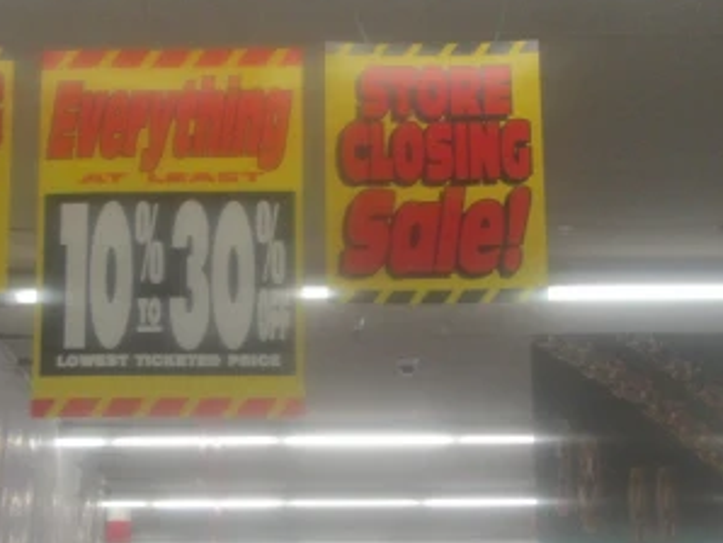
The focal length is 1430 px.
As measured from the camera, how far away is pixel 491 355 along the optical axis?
959 cm

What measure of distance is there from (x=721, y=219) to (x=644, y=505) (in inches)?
58.7

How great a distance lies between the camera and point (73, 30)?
5.33m

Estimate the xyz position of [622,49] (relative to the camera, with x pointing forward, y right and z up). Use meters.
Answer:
(5.58, 0.97, 0.82)

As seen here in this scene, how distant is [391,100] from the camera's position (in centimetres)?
452

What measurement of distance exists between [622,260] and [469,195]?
3.57 m

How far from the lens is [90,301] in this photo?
4299 millimetres

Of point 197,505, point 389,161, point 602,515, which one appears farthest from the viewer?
point 197,505

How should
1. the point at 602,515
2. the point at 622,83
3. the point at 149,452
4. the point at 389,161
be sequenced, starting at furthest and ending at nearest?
1. the point at 149,452
2. the point at 602,515
3. the point at 622,83
4. the point at 389,161

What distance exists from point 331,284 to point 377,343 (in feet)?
15.9

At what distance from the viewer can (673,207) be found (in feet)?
23.6

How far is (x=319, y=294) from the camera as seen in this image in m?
8.03

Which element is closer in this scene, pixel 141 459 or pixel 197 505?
pixel 141 459

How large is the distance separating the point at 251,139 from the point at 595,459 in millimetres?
3581

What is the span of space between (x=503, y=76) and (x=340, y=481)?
917 centimetres

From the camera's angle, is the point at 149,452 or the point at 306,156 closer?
the point at 306,156

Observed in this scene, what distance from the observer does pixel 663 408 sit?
7465 mm

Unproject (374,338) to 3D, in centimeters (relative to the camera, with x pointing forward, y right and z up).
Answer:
(908, 8, -43)

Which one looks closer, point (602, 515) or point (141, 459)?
point (602, 515)

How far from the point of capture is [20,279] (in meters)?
7.72

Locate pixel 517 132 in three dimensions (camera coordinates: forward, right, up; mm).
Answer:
(4504, 475, 421)

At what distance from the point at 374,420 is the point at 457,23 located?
240 inches

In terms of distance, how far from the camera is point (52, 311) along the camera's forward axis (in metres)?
4.29
